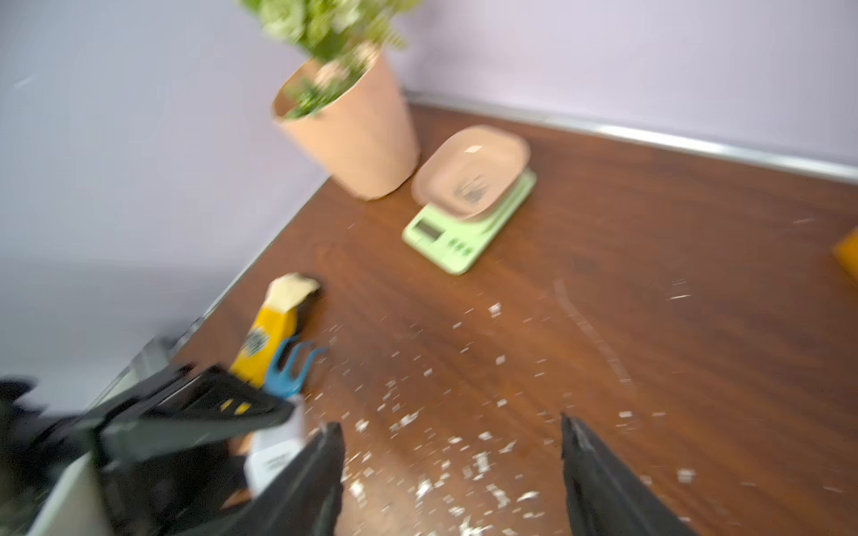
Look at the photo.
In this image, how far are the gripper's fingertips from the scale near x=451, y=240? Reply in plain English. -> Right now, the scale is 14.1 inches from the gripper tips.
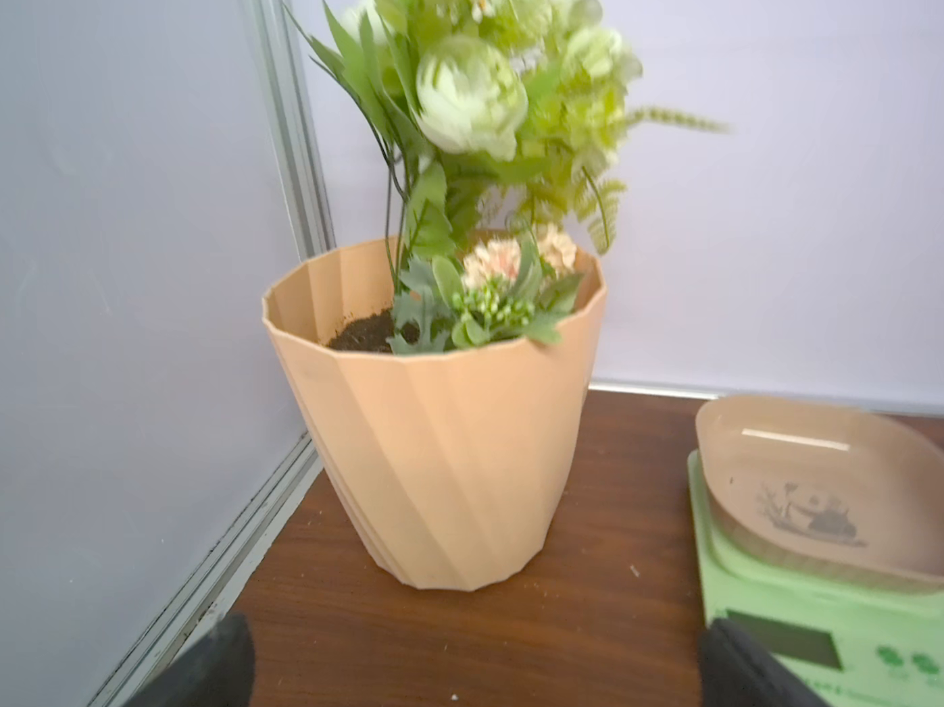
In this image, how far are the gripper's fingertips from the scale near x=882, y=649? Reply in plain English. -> Right now, the scale is 10.9 inches from the gripper tips.
